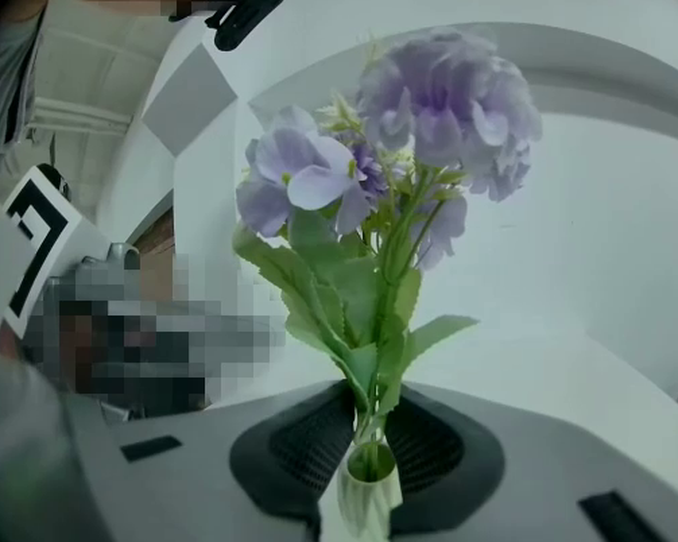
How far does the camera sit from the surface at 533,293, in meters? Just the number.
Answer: 0.377
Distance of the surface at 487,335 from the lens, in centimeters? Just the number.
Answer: 43.4
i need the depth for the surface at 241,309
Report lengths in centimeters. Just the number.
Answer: 54.3
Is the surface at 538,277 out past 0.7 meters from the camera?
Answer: no
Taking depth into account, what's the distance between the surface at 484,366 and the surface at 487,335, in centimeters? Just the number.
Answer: 8.8
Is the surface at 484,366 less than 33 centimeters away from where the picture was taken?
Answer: no
